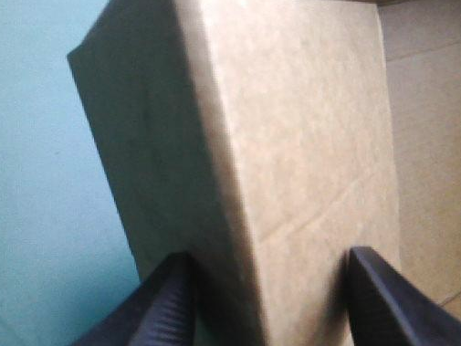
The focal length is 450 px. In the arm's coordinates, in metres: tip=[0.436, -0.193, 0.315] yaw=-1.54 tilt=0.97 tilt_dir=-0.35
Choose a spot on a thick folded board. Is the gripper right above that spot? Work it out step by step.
Thick folded board: pixel (298, 131)
Spot straight below the gripper: (272, 282)
Error right in the image ≈ -0.007 m (measured in the arm's xy plane; from this camera angle, the point appears right of the landing spot)
Error up in the image ≈ 0.029 m
Image right, in the arm's axes = (cos(yaw), sin(yaw)) = (cos(-1.54), sin(-1.54)) = (0.031, -1.000)
Image up, in the arm's axes = (-sin(yaw), cos(yaw)) = (1.000, 0.031)
Move = error right × image right + error up × image up = -0.007 × (0.031, -1.000) + 0.029 × (1.000, 0.031) = (0.029, 0.008) m
Goal = tip + move = (0.436, -0.193) + (0.029, 0.008) = (0.465, -0.185) m
Length of the move = √(0.029² + 0.008²) = 0.030 m
Lined up (within 0.02 m)? 0.030 ≥ 0.02, so no
